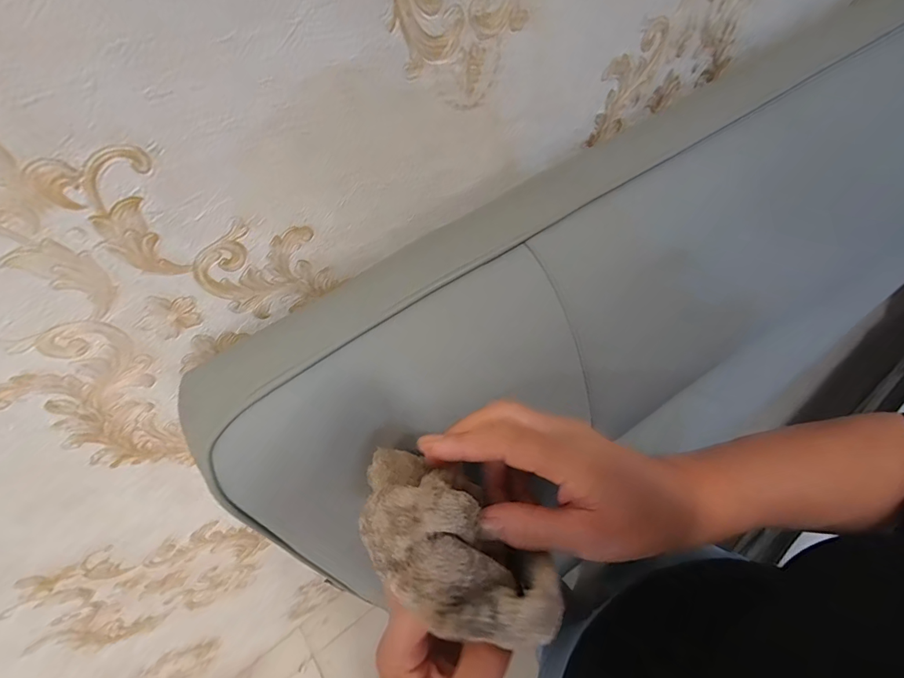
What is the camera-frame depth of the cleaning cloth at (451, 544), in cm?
21.3
